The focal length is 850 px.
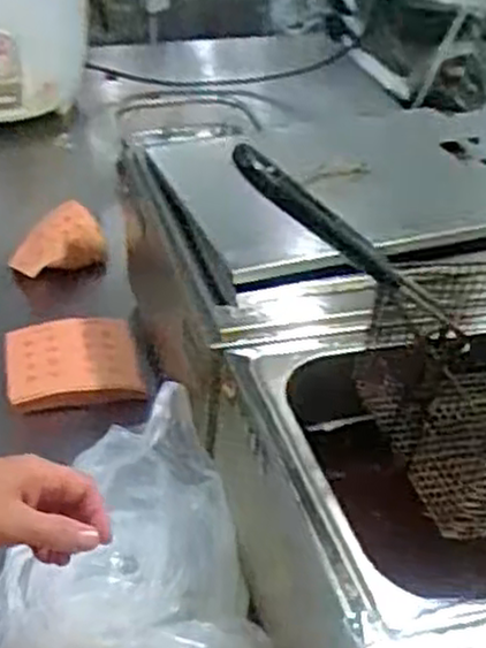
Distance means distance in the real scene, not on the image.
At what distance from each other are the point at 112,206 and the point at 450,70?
66.8 cm

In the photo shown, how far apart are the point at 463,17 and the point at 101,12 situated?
82.5cm

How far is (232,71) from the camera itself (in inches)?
65.54

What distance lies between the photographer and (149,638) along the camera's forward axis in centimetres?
61.4

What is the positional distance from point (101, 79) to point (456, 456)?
1119mm

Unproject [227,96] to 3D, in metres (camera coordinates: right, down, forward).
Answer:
(-0.030, -0.372, 1.503)

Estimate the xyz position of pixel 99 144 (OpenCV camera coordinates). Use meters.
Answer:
(-0.252, -0.307, 1.536)

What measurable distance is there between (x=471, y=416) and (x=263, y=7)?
1777 mm

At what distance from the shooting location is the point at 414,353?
69.0 cm

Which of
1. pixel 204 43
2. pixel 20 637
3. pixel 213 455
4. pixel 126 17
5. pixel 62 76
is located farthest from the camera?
pixel 126 17

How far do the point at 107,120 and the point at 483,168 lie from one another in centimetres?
79.5

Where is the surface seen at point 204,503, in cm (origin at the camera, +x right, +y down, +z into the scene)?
(-3.4, 15.9, 74.1)

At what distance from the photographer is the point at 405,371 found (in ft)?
2.234

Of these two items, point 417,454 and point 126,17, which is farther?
point 126,17

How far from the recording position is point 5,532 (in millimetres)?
527

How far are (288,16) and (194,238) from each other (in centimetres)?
152.0

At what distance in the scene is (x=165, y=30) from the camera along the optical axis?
76.62 inches

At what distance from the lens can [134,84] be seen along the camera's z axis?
5.159 feet

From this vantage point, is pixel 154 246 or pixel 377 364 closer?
pixel 377 364

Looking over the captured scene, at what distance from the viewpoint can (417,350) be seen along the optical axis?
2.262 ft

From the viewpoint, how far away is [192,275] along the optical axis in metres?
0.792

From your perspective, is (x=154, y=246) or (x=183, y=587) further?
(x=154, y=246)

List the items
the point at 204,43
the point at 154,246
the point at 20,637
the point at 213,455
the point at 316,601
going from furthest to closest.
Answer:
the point at 204,43 → the point at 154,246 → the point at 213,455 → the point at 20,637 → the point at 316,601
